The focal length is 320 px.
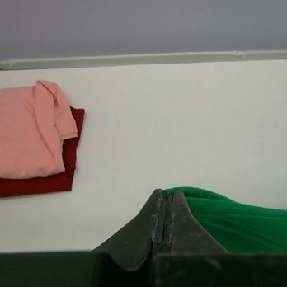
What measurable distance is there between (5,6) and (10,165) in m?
0.333

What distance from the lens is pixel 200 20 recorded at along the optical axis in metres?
0.722

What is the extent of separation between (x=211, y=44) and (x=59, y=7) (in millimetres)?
346

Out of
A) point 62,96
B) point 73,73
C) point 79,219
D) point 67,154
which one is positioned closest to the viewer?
point 79,219

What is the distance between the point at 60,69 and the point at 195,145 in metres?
0.368

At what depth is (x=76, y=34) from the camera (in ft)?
2.487

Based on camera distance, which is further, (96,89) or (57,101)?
(96,89)

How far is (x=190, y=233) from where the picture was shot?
0.093m

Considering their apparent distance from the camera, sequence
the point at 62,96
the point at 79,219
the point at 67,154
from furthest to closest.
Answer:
1. the point at 62,96
2. the point at 67,154
3. the point at 79,219

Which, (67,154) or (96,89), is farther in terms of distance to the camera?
(96,89)

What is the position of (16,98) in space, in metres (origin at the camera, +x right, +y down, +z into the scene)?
(-0.249, -0.088, 0.679)

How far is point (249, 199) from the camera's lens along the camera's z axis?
581mm

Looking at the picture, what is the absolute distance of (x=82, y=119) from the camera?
0.692 m

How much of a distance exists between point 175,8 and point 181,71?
5.34 inches

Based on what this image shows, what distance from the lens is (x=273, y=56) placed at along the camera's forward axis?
78.2 centimetres

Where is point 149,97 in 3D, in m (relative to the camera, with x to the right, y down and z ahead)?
(0.015, -0.100, 0.725)

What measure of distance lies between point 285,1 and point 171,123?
36.1 centimetres

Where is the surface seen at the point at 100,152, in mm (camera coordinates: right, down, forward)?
(-84, 20, 657)

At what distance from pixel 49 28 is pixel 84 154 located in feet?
0.983

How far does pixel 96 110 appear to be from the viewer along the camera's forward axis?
715 millimetres

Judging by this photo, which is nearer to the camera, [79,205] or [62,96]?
[79,205]

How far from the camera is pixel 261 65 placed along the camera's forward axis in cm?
75.8

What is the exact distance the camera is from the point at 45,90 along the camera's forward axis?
2.273ft
